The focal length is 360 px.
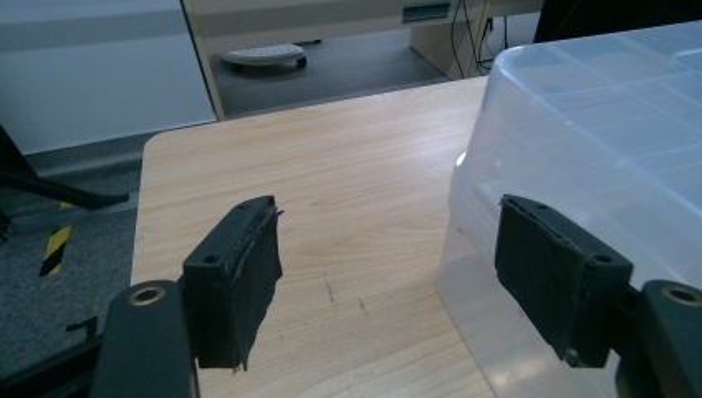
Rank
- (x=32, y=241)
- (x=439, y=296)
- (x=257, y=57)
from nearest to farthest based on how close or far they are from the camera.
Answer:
(x=439, y=296)
(x=32, y=241)
(x=257, y=57)

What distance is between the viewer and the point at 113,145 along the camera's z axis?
1.343m

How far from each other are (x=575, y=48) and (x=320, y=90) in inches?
65.40

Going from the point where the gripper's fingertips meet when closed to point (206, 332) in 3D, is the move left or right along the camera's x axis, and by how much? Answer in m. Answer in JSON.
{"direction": "left", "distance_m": 0.038}

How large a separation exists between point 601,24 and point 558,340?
1522 mm

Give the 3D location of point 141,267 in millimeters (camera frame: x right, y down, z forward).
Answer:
(-176, 58, 298)

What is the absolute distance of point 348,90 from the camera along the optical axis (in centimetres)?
176.5

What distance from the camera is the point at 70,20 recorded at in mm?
1061

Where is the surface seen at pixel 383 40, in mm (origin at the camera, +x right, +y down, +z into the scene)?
(193, -973, 2212)

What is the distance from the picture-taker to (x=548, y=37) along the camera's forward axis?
54.15 inches

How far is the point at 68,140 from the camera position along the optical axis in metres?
1.279

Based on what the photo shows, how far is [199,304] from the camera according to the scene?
68 millimetres

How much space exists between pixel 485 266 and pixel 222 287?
175mm

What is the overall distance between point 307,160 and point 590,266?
0.354 metres

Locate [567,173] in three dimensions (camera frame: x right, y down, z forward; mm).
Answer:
(90, -11, 149)

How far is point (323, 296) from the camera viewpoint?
0.281 meters

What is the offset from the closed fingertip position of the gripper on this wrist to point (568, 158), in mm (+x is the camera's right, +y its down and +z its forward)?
(79, -24, 33)

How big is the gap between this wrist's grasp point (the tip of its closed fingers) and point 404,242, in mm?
212

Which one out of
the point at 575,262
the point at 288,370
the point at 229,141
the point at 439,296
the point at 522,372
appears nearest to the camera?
the point at 575,262

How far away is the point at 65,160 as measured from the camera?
1298 millimetres

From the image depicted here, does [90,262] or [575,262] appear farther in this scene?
[90,262]

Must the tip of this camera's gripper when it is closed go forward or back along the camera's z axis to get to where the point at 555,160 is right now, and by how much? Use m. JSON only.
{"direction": "forward", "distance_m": 0.039}

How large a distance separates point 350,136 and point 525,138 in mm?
289

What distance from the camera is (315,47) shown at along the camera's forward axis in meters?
2.135

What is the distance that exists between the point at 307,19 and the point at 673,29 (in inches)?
52.31

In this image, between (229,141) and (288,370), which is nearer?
(288,370)

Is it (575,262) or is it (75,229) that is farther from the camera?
(75,229)
